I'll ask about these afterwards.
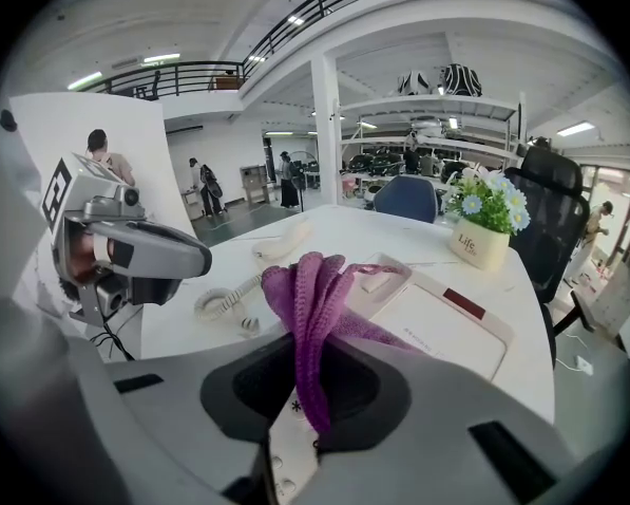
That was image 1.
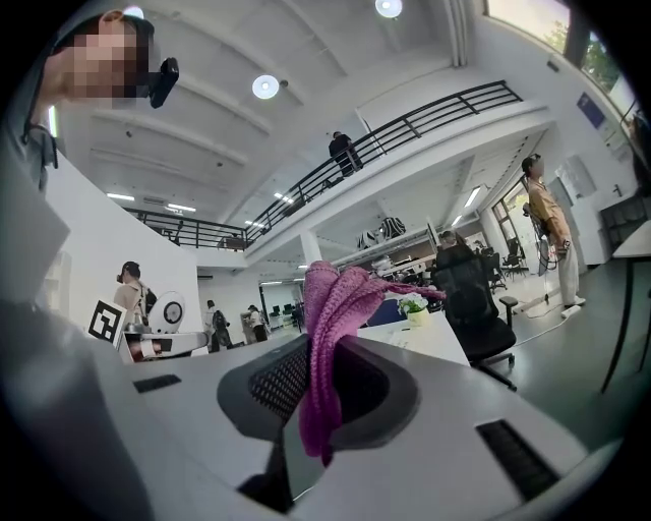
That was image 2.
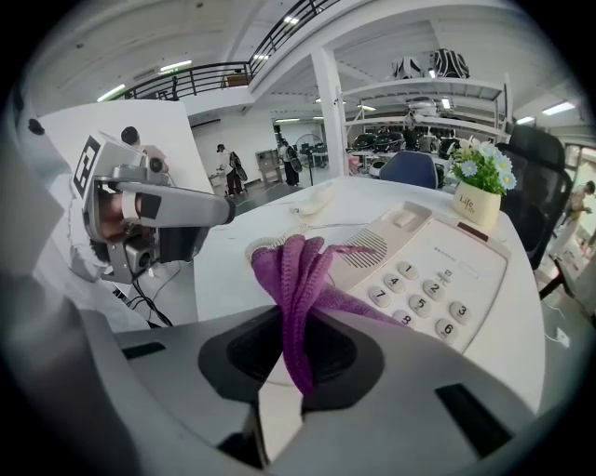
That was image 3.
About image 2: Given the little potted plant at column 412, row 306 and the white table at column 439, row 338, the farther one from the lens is the little potted plant.
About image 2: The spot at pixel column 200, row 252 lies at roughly 3363 millimetres from the camera.
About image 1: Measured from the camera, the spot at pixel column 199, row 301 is 211 millimetres away.
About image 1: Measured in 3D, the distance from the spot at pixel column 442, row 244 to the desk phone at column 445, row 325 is 308 millimetres.
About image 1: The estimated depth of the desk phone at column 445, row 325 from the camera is 96 millimetres.
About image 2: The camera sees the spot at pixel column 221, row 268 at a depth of 3924 millimetres.
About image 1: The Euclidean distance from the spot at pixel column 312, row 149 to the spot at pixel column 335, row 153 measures 3966 millimetres.
